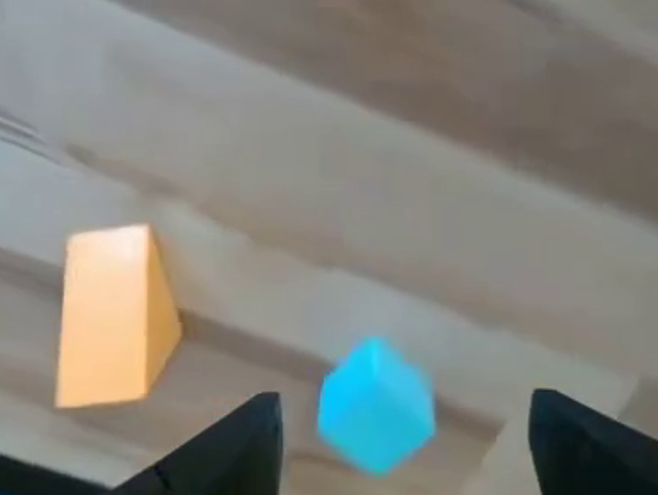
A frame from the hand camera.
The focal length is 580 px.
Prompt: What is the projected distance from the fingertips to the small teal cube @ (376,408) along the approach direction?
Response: Approximately 0.068 metres

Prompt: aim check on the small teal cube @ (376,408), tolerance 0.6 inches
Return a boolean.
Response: False

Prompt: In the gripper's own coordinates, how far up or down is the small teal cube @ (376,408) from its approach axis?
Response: 0.037 metres down

